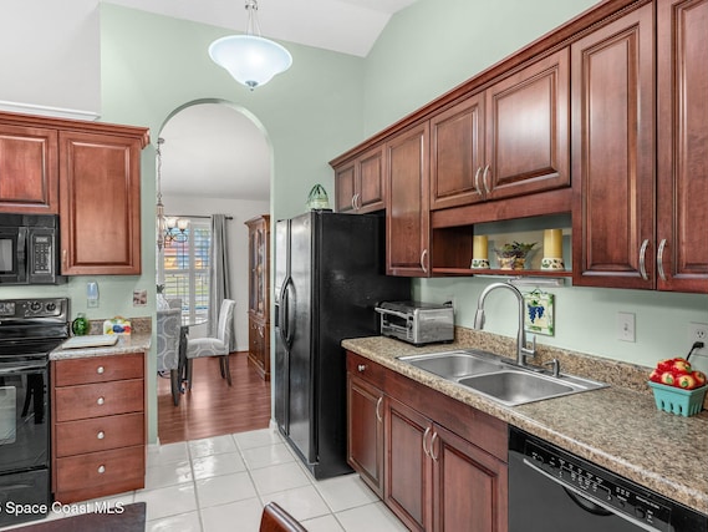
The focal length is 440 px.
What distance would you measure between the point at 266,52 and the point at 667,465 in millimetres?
2320

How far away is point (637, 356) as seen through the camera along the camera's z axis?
173cm

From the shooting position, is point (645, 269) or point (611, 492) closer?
point (611, 492)

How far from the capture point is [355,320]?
9.42 feet

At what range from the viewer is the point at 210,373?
18.4 feet

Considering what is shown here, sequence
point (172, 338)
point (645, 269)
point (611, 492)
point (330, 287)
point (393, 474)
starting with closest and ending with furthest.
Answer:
point (611, 492), point (645, 269), point (393, 474), point (330, 287), point (172, 338)

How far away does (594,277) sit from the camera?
157 centimetres

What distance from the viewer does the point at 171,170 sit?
563 centimetres

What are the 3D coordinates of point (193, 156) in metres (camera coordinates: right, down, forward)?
(-1.90, -1.30, 5.18)

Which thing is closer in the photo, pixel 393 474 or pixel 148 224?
pixel 393 474

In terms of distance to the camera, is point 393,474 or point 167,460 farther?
point 167,460

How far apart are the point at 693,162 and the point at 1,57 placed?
3.98 metres

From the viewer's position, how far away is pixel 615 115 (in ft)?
4.82

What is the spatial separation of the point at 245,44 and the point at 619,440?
2.26 m

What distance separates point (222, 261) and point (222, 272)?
0.18 metres

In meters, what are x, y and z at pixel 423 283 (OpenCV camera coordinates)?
(0.49, 0.12, 3.08)

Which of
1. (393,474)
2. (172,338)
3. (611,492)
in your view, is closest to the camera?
(611,492)

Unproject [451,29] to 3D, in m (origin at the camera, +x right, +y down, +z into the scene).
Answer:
(0.62, -1.51, 2.78)

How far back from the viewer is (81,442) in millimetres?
2474

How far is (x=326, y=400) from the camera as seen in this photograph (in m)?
2.81

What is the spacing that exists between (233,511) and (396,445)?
1.02m

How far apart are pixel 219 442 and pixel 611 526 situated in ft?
9.40

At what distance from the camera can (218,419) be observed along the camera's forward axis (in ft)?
12.8
